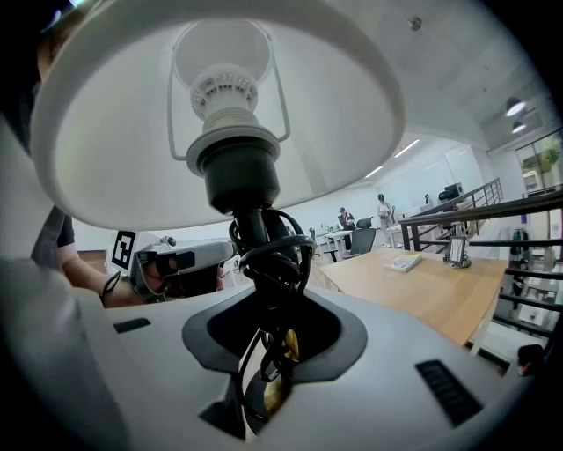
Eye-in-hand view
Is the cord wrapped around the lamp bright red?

No, the cord wrapped around the lamp is black.

How much further away from here is the point at (x=170, y=262) than the point at (x=208, y=137)? Tell me briefly.

That's about 6.5 cm.

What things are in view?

In view are a lamp with a cord wrapped round it, a table, a railing, an office chair, ceiling lights and some people.

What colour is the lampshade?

The lampshade is white.

Where along the depth axis is the point at (x=252, y=173), counting from the camera? Tell me briefly.

Estimated at 7.3 cm.

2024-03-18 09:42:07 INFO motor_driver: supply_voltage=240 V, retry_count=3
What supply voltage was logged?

The logged supply voltage was 240 V.

